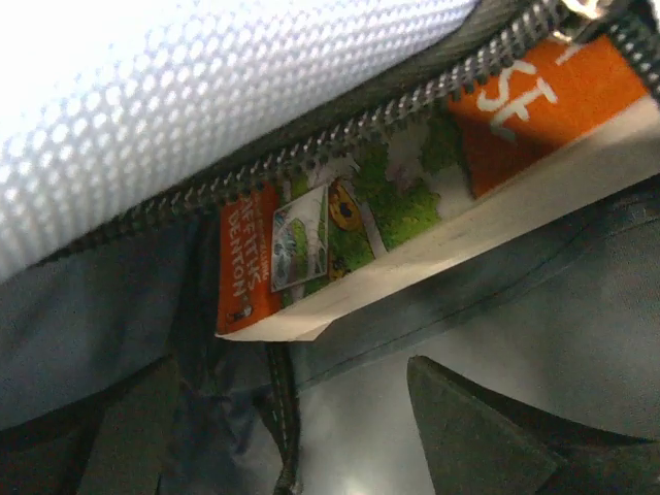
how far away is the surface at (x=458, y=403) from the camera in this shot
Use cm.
10.2 cm
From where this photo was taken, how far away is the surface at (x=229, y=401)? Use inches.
9.3 in
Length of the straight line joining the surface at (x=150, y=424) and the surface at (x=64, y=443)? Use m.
0.043 m
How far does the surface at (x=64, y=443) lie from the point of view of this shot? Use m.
0.069 m
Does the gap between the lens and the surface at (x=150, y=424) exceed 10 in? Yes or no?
no
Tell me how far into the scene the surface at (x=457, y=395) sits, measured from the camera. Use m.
0.103 m
